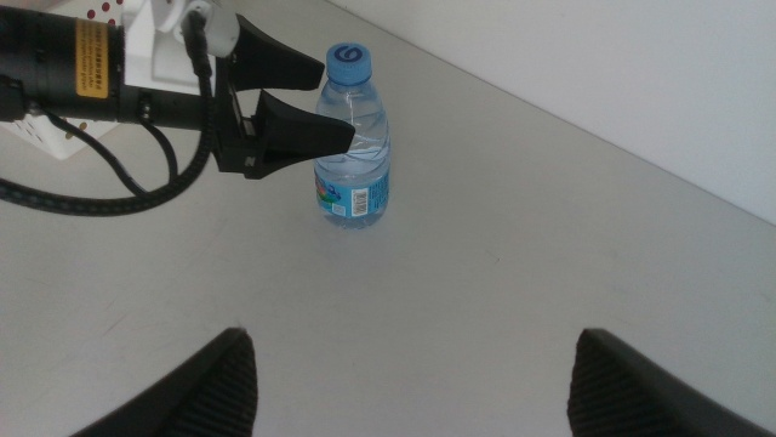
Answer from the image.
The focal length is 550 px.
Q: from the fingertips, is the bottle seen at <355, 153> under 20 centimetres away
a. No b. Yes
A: a
